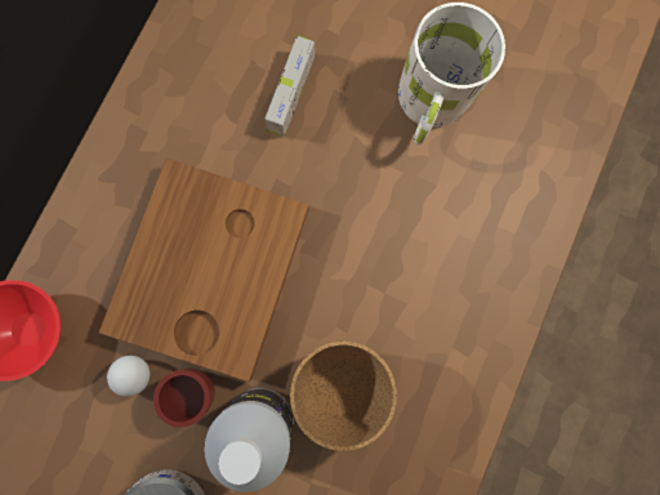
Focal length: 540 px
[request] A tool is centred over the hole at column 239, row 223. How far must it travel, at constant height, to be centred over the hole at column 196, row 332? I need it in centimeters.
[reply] 11.8
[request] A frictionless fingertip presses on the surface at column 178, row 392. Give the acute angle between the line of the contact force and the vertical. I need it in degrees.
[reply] 0
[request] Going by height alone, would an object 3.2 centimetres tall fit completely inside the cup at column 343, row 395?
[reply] yes
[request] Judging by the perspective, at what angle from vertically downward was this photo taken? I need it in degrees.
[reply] 8
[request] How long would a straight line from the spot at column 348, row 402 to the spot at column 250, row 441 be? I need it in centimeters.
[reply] 17.4
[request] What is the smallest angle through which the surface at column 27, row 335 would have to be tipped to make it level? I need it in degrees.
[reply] 0
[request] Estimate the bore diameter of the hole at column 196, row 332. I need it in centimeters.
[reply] 4.5
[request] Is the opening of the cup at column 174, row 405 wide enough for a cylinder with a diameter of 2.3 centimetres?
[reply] yes
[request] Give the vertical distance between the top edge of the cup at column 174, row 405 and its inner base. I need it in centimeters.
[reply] 3.2
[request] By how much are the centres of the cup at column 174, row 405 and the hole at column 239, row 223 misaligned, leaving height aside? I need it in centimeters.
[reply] 18.0
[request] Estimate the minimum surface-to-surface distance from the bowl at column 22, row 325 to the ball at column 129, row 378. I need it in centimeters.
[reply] 5.4
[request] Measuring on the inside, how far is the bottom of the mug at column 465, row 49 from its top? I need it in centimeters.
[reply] 10.5
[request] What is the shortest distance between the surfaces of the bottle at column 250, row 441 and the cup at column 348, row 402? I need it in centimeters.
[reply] 0.6
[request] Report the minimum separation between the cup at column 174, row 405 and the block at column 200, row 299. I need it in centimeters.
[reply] 0.6
